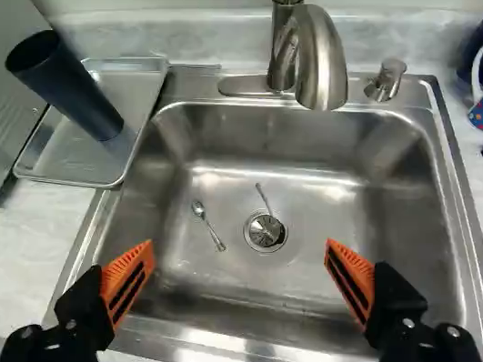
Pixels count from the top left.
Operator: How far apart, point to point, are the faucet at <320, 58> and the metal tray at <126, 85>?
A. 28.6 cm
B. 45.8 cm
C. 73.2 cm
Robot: B.
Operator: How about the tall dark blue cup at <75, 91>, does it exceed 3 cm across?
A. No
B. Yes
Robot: B.
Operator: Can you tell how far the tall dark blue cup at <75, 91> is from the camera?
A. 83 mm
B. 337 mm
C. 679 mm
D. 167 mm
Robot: B.
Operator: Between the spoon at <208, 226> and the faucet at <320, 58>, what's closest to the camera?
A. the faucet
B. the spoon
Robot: A.
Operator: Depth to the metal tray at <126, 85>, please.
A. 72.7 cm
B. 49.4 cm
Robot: B.
